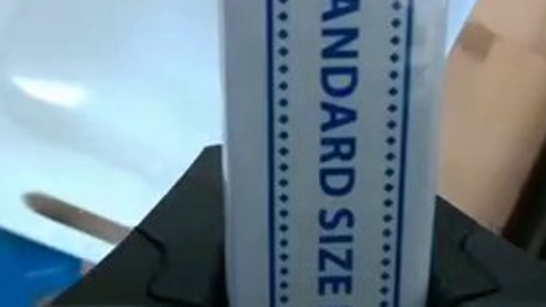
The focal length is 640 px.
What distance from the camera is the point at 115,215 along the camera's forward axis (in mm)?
276

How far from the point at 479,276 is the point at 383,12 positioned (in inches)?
1.15

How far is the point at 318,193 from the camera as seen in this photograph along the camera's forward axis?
60 mm

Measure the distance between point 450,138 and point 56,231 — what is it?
180mm

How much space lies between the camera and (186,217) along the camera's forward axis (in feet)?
0.26

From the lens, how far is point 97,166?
26.8 cm

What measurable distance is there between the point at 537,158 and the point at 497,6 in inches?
3.04

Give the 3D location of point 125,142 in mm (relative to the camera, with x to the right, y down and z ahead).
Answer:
(-62, -5, 267)

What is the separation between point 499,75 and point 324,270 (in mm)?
263

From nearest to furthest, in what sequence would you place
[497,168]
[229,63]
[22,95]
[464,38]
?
[229,63] → [22,95] → [464,38] → [497,168]

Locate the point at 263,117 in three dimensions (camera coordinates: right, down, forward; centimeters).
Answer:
(-0.1, -0.3, 5.7)

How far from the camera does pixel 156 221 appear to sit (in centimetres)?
7.8

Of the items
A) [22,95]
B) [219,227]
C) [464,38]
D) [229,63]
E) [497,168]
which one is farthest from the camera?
[497,168]

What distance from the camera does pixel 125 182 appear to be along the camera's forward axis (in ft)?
0.89

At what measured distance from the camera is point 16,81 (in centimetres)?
25.3

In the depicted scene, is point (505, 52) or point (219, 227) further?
point (505, 52)

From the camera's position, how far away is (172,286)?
0.06 m

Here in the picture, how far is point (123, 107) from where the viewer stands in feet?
0.86

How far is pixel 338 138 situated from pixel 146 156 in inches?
8.64

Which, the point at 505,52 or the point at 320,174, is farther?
the point at 505,52

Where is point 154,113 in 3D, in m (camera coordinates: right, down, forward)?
(-0.049, -0.017, 0.265)

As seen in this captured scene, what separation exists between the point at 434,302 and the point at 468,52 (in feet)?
0.81

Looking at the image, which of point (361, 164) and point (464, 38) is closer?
point (361, 164)
